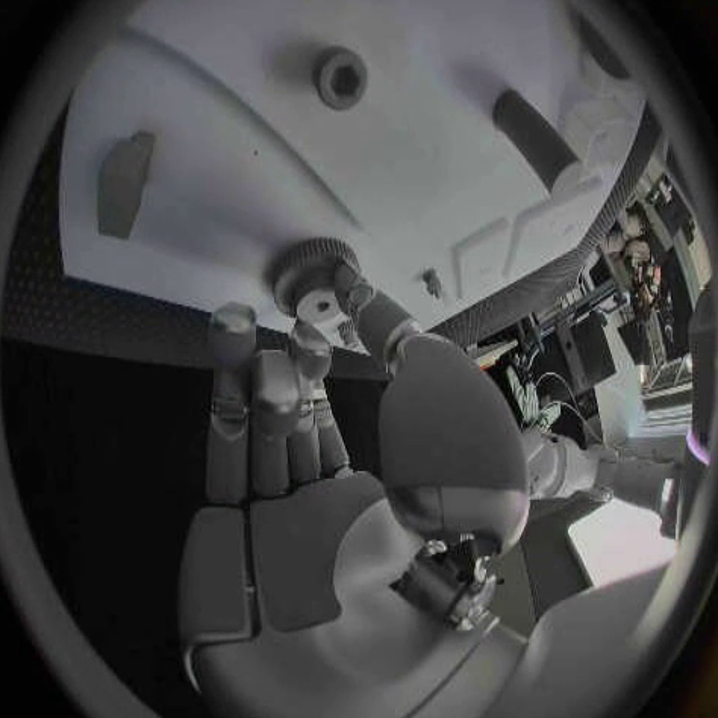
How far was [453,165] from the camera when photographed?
0.074 meters

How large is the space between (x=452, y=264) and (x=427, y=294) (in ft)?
0.148

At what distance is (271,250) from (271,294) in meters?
0.037

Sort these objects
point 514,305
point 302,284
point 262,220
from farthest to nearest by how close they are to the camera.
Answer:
1. point 514,305
2. point 302,284
3. point 262,220

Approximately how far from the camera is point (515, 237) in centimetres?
14.4

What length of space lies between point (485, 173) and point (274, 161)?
105 millimetres

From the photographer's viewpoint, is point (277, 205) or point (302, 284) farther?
point (302, 284)

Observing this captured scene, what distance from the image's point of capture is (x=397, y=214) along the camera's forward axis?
0.096 metres

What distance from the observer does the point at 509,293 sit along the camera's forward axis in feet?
0.966

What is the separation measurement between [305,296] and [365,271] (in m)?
0.052

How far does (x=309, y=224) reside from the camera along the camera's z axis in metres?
0.097

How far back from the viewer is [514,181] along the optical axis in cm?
8.9

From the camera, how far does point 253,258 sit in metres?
0.101

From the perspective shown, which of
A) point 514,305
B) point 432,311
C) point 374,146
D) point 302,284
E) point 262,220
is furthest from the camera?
point 514,305

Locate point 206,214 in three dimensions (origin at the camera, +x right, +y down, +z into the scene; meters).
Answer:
(-0.069, -0.053, 0.067)

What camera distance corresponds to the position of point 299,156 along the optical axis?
64 mm

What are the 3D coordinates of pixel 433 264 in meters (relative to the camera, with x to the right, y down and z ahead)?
(0.065, -0.065, 0.162)

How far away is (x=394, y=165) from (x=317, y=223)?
0.153 ft

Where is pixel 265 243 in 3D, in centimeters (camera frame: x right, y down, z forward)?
(-5.0, -5.0, 9.6)

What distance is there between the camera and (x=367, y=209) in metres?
0.087

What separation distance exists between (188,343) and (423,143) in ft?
0.672

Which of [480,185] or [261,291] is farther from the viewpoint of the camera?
[261,291]

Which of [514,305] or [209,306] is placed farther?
[514,305]
